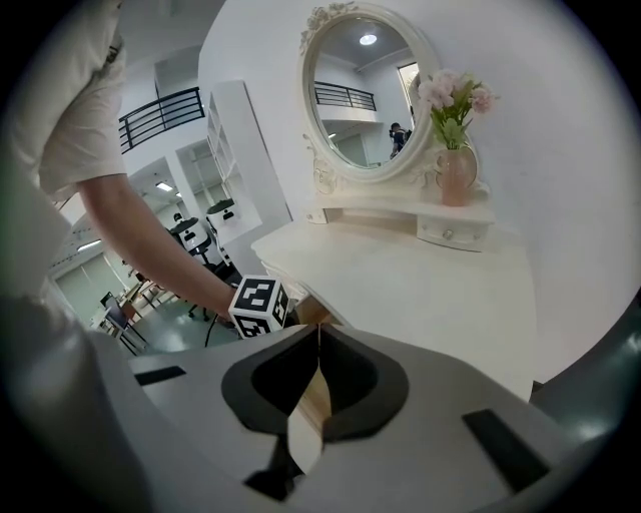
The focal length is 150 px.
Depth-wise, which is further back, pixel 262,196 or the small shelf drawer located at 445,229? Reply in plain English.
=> Looking at pixel 262,196 and the small shelf drawer located at 445,229, the one further back is pixel 262,196.
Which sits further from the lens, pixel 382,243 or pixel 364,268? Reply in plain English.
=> From the camera's viewpoint, the farther of pixel 364,268 and pixel 382,243 is pixel 382,243.
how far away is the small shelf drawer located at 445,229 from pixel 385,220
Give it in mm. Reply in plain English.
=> The segment joining pixel 385,220 and the small shelf drawer located at 445,229 has a length of 252 mm.
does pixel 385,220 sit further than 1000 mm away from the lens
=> No.
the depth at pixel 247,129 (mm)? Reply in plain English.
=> From the lens, pixel 247,129 is about 844 mm away.
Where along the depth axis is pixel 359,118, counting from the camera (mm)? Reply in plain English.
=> The distance between the lens and pixel 359,118 is 439 mm.
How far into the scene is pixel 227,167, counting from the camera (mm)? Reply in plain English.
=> The image puts pixel 227,167 at a depth of 1214 mm.
